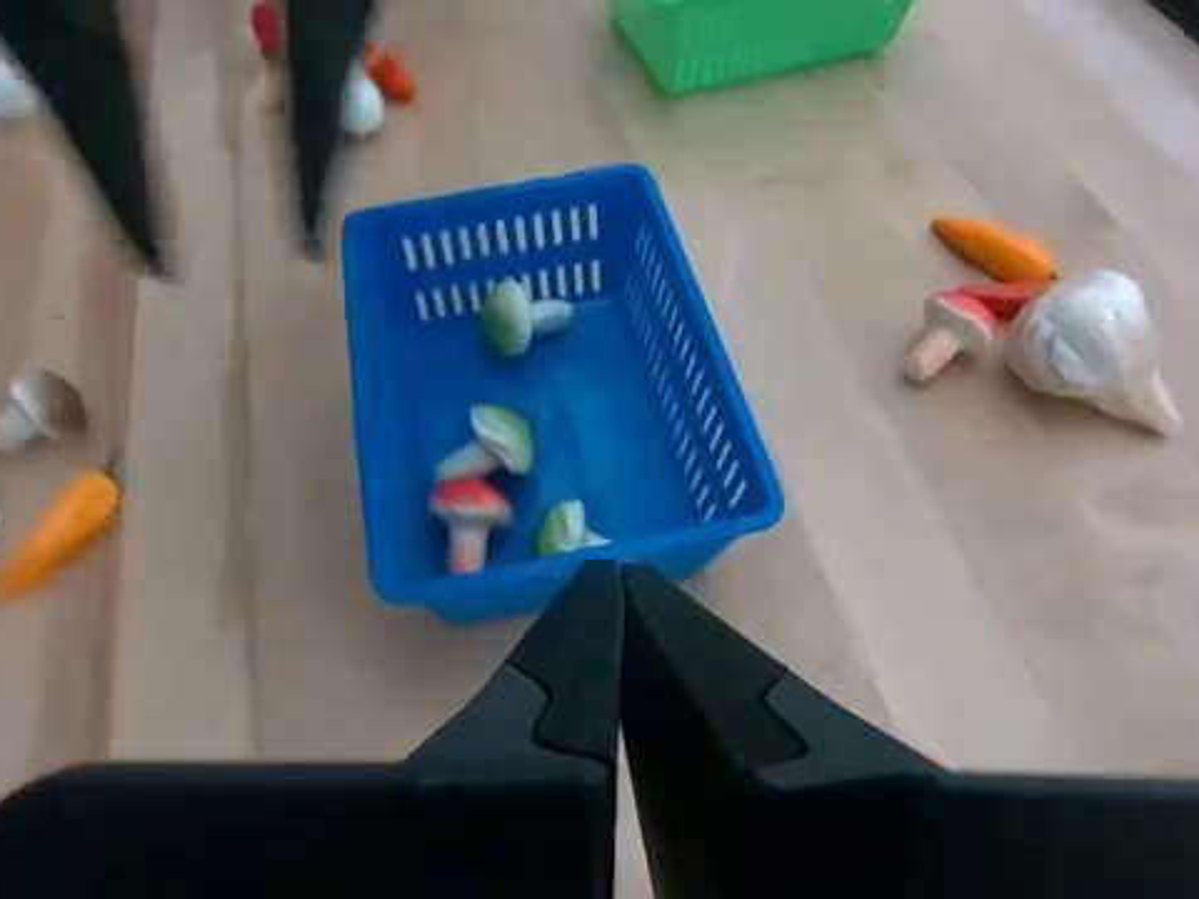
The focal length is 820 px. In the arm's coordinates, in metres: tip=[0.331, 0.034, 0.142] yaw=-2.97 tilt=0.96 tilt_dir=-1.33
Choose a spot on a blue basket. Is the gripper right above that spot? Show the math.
Blue basket: at (620, 385)
Spot straight below the gripper: (635, 813)
Error right in the image ≈ 0.003 m
Error up in the image ≈ 0.150 m
Image right, in the arm's axes = (cos(yaw), sin(yaw)) = (cos(-2.97), sin(-2.97)) = (-0.985, -0.171)
Image up, in the arm's axes = (-sin(yaw), cos(yaw)) = (0.171, -0.985)
Move = error right · image right + error up · image up = 0.003 · (-0.985, -0.171) + 0.150 · (0.171, -0.985) = (0.023, -0.148) m
Target = tip + move = (0.331, 0.034) + (0.023, -0.148) = (0.354, -0.114) m
Length of the move = √(0.023² + (-0.148)²) = 0.150 m
Lined up (within 0.02 m)? 0.150 ≥ 0.02, so no
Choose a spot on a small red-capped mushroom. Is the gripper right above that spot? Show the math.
Small red-capped mushroom: at (957, 320)
Spot straight below the gripper: (635, 813)
Error right in the image ≈ 0.128 m
Error up in the image ≈ 0.163 m
Image right, in the arm's axes = (cos(yaw), sin(yaw)) = (cos(-2.97), sin(-2.97)) = (-0.985, -0.171)
Image up, in the arm's axes = (-sin(yaw), cos(yaw)) = (0.171, -0.985)
Move = error right · image right + error up · image up = 0.128 · (-0.985, -0.171) + 0.163 · (0.171, -0.985) = (-0.098, -0.182) m
Target = tip + move = (0.331, 0.034) + (-0.098, -0.182) = (0.233, -0.148) m
Length of the move = √((-0.098)² + (-0.182)²) = 0.207 m
Lined up (within 0.02 m)? 0.207 ≥ 0.02, so no
